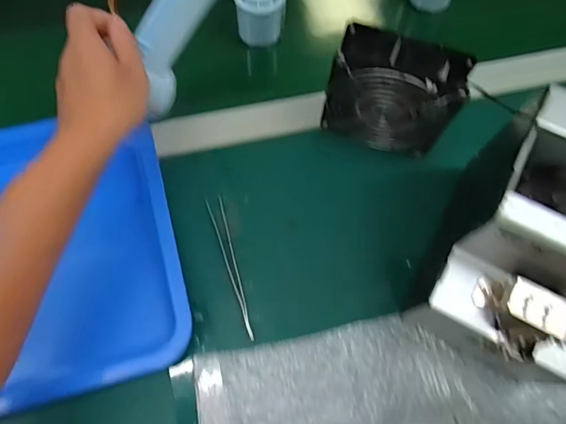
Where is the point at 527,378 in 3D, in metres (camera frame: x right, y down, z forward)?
(0.219, 0.149, 0.380)

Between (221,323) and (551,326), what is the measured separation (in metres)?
0.262

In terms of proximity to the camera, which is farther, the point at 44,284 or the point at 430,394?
the point at 430,394

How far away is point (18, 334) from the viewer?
273mm

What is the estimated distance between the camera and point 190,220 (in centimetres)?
42.0

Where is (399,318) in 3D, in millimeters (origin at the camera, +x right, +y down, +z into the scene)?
(109, 101, 399)

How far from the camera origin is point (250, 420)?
0.360m

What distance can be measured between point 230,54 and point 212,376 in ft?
1.197

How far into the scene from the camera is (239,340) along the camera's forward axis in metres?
0.381

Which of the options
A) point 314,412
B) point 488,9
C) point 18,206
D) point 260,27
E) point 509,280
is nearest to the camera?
point 18,206

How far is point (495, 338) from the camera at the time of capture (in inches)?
12.84

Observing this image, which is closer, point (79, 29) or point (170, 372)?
point (79, 29)

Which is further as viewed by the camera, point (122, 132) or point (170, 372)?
point (170, 372)

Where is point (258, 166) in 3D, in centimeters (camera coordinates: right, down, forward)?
(-2.8, -5.1, 47.5)

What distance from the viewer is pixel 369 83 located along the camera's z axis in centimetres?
38.3

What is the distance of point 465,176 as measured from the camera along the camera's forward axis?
0.432 m

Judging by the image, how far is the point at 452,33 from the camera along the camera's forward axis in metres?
1.541

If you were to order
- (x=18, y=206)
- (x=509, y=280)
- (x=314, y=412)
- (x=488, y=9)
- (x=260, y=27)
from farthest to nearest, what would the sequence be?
(x=488, y=9), (x=260, y=27), (x=314, y=412), (x=509, y=280), (x=18, y=206)

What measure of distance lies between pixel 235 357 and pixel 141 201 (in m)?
0.186

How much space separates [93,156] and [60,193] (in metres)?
0.036

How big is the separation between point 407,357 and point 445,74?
25.1cm

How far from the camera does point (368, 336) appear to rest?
0.386 m

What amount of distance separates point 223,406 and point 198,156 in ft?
0.822
